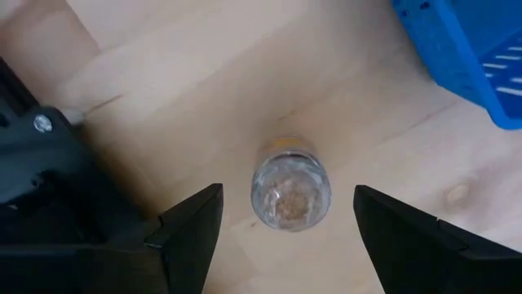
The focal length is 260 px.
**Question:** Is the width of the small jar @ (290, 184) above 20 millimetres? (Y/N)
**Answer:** Y.

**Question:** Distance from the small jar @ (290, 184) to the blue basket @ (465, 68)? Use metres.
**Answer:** 0.085 metres.

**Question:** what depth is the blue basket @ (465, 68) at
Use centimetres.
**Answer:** 10.5 centimetres.

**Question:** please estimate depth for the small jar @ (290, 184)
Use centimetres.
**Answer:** 12.0 centimetres.

